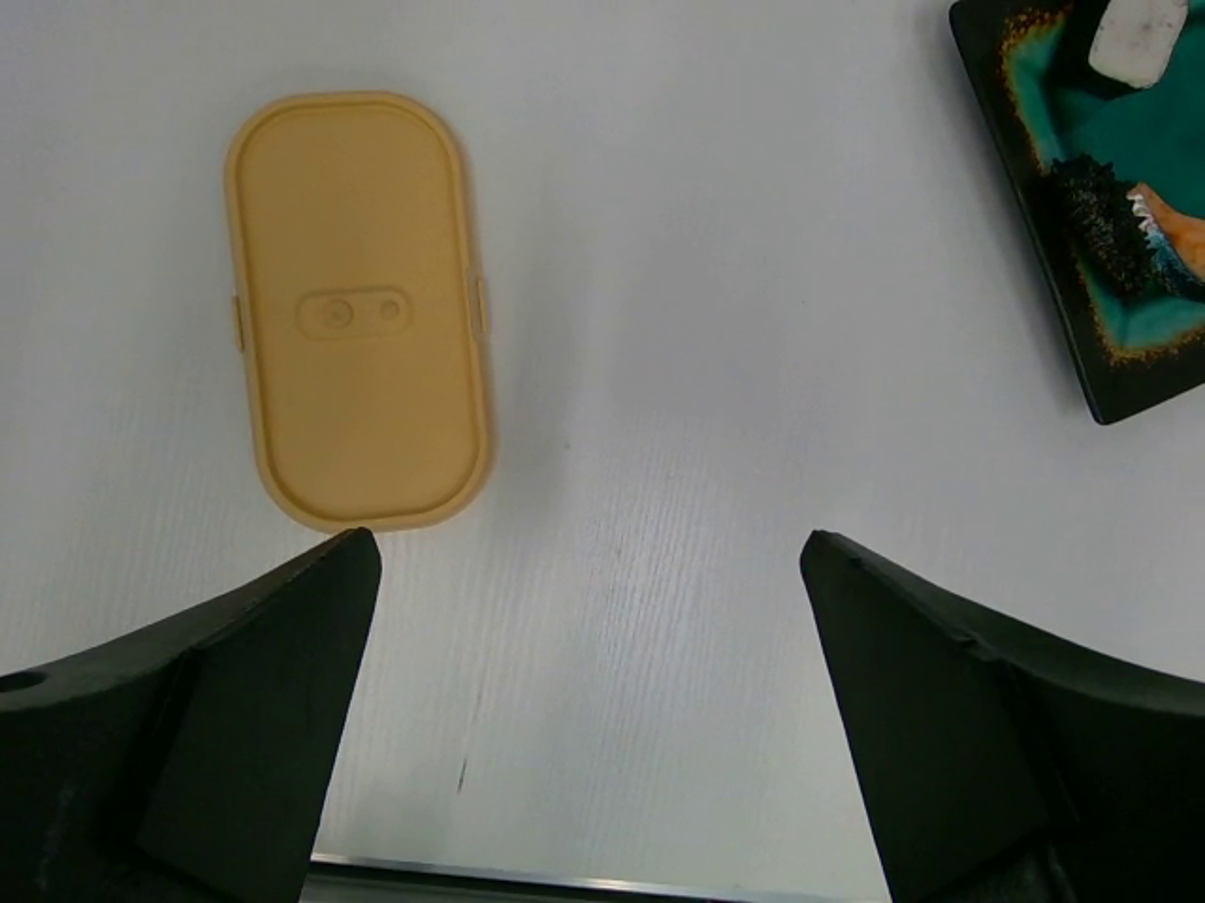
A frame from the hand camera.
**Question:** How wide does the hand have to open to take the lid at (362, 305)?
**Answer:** 10.3 cm.

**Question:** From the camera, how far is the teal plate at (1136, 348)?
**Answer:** 35.0 cm.

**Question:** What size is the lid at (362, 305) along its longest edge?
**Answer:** 18.5 cm.

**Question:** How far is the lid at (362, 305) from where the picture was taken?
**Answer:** 31.3 cm.

